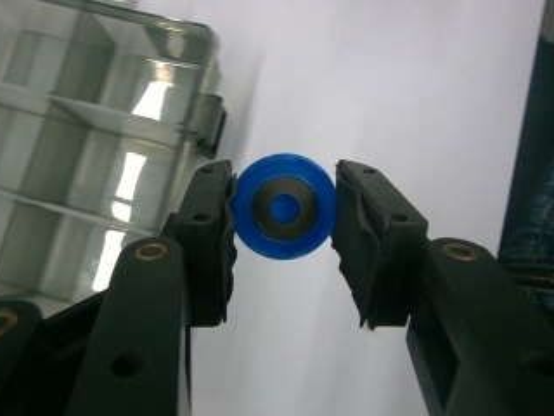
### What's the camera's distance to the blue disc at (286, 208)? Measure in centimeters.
9.6

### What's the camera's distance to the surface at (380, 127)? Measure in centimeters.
20.6

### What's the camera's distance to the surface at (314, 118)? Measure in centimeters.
20.7

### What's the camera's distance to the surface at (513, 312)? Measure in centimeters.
6.0

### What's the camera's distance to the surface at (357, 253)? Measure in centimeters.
8.7

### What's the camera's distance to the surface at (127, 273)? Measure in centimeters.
6.5

